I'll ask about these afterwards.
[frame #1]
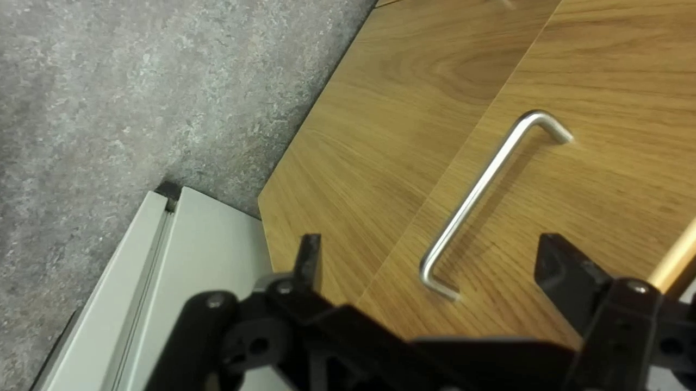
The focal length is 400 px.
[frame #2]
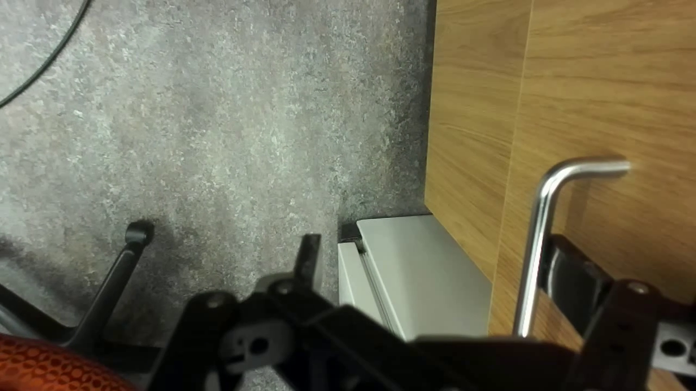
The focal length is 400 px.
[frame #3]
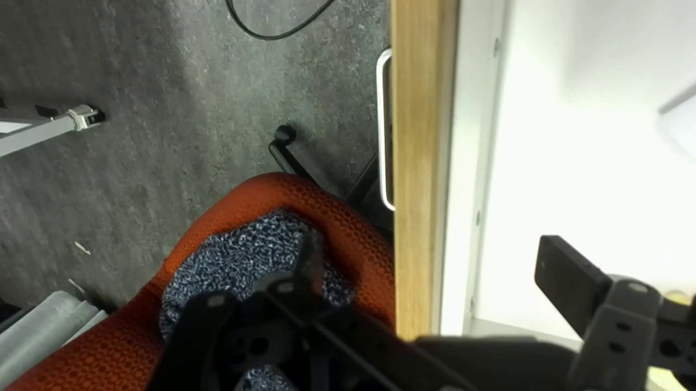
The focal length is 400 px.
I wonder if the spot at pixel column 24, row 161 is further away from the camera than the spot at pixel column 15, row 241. nope
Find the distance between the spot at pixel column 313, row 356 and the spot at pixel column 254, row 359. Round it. 3 centimetres
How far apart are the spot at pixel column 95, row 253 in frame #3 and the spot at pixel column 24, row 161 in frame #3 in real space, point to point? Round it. 54 centimetres
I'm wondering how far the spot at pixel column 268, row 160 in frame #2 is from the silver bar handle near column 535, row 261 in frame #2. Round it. 83 centimetres
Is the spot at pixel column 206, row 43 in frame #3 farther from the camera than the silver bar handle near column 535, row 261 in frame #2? yep
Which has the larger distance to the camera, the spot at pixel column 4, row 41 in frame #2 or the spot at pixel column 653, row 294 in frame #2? the spot at pixel column 4, row 41 in frame #2
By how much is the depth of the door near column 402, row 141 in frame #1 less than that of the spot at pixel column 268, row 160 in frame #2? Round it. 51 centimetres
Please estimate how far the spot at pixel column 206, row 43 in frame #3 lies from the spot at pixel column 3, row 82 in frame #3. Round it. 109 centimetres
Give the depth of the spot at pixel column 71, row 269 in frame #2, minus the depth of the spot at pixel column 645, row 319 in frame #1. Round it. 86 centimetres
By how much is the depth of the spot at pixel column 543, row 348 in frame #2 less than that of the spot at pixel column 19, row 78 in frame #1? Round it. 68 centimetres
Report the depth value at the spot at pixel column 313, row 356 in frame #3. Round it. 10 centimetres
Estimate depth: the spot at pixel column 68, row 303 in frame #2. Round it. 98 centimetres
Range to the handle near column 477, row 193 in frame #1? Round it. 20 centimetres
